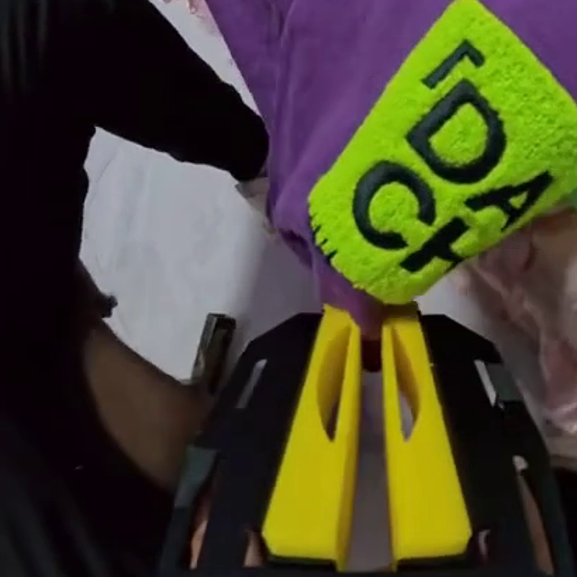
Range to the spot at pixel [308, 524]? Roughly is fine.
6 cm
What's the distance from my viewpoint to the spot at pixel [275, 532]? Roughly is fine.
6 cm
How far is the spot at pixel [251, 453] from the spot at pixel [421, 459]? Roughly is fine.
3 cm
